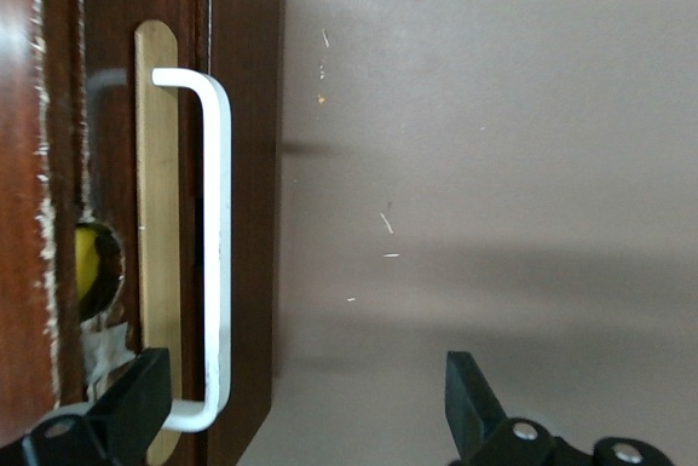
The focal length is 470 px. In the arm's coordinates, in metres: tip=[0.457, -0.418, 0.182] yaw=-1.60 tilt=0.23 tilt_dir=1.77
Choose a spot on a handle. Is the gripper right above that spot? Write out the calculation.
Handle: at (223, 239)
Spot straight below the gripper: (382, 233)
Offset right in the picture ≈ -0.047 m
Offset up in the picture ≈ 0.034 m
Picture right, in the arm's axes = (cos(yaw), sin(yaw)) = (cos(-1.60), sin(-1.60)) = (-0.029, -1.000)
Picture up, in the arm's axes = (-sin(yaw), cos(yaw)) = (1.000, -0.029)
Move = offset right · picture right + offset up · picture up = -0.047 · (-0.029, -1.000) + 0.034 · (1.000, -0.029) = (0.035, 0.046) m
New position = tip + move = (0.457, -0.418) + (0.035, 0.046) = (0.492, -0.372) m
Distance to move = √(0.035² + 0.046²) = 0.058 m
Lined up (within 0.02 m)? 0.058 ≥ 0.02, so no
